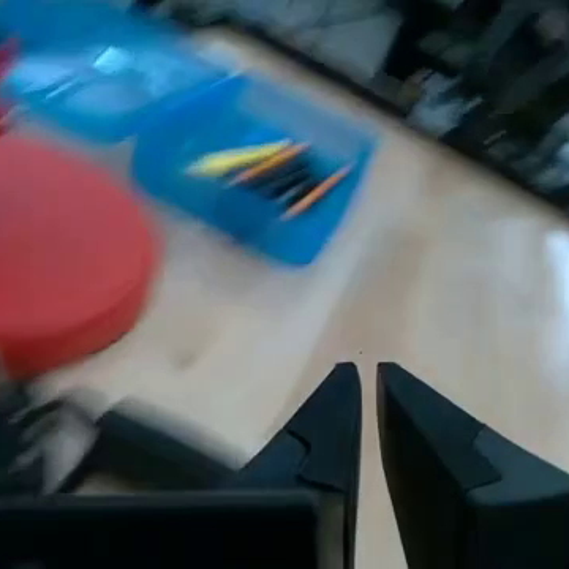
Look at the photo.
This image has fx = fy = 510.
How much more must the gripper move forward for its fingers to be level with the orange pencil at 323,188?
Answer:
324 mm
